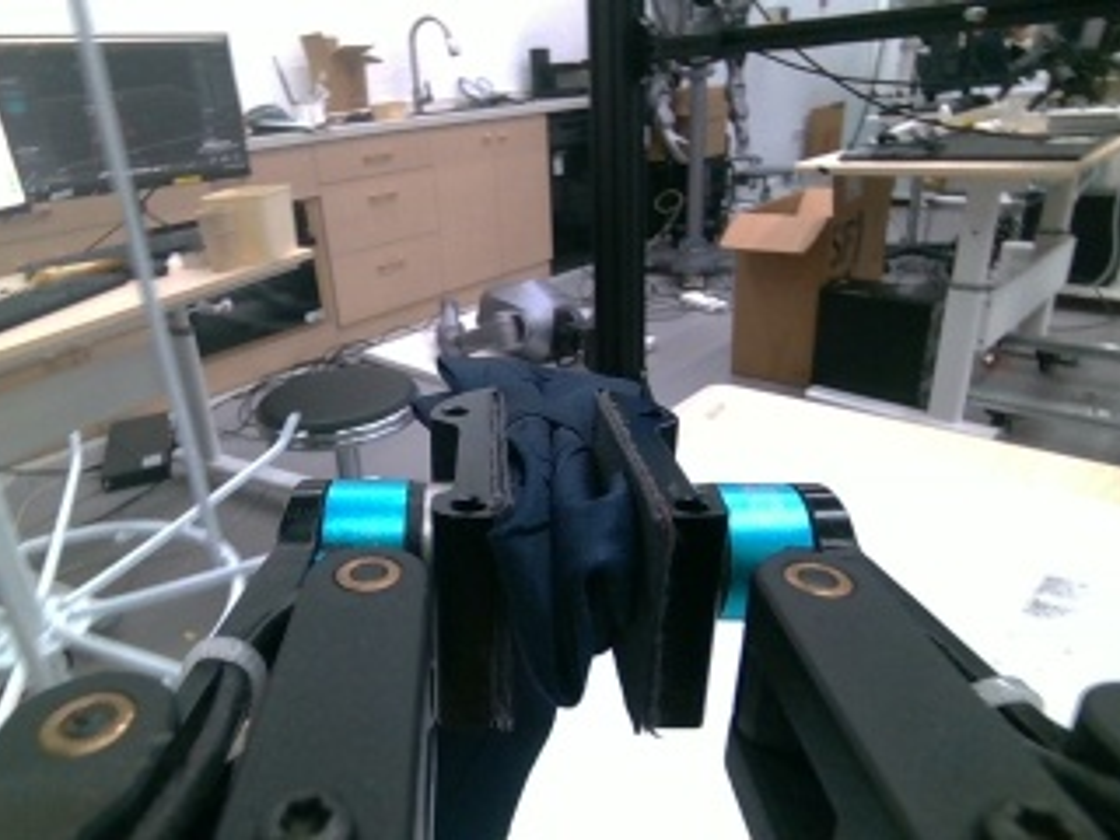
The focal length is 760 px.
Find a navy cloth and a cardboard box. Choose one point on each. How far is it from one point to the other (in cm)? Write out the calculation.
Navy cloth: at (561, 537), depth ≈ 8.6 cm
Cardboard box: at (803, 239), depth ≈ 213.2 cm
Difference in the image plane ≈ 105.5 cm
Depth difference = 213.2 - 8.6 = 204.6 cm
Straight-line distance = √(difference in the image plane² + depth difference²) = √(105.5² + 204.6²) = 230.2 cm
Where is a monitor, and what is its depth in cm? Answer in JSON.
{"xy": [176, 96], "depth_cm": 173.0}
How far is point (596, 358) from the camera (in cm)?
162.6
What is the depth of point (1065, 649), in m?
0.422
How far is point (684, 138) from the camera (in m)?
3.620
